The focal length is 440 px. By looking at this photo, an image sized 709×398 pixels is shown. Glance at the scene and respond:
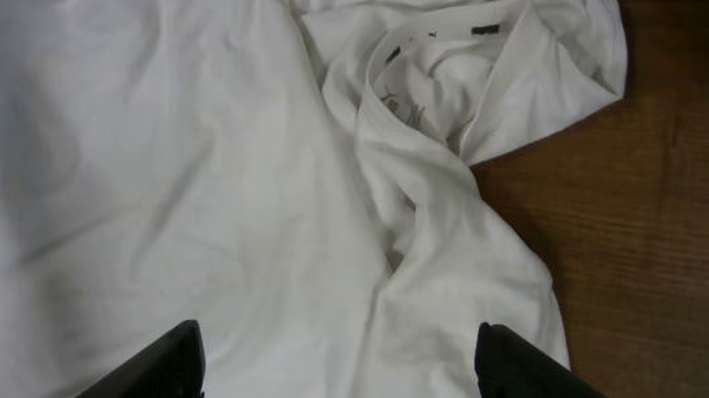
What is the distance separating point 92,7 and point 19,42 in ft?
0.272

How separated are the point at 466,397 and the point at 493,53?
0.610 ft

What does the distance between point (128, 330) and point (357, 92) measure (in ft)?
0.800

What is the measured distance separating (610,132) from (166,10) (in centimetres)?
30.5

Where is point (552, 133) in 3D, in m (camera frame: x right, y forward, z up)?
(0.107, 0.236, 0.035)

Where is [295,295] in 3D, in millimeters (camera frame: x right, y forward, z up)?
(-38, 282, -62)

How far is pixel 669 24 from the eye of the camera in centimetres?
22.0

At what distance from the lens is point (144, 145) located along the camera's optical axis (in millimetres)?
320

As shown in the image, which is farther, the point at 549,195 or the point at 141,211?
the point at 141,211

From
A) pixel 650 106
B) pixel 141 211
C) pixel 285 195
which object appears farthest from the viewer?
pixel 141 211

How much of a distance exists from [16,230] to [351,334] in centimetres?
30.6

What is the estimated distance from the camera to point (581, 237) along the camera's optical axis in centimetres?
23.4

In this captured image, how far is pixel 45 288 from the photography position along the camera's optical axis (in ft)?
1.156

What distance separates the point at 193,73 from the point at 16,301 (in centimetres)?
24.9

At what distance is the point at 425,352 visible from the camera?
23.2cm

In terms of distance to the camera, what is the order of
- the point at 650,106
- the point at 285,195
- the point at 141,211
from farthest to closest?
the point at 141,211 > the point at 285,195 > the point at 650,106

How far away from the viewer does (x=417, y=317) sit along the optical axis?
0.765 feet

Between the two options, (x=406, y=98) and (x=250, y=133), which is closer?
(x=406, y=98)

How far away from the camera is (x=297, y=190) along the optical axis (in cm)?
28.3

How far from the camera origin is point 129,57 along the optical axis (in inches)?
12.77

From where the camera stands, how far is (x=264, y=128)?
0.952 feet

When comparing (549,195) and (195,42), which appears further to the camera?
(195,42)

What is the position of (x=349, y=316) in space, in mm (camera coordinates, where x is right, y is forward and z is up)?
(-3, 261, -70)
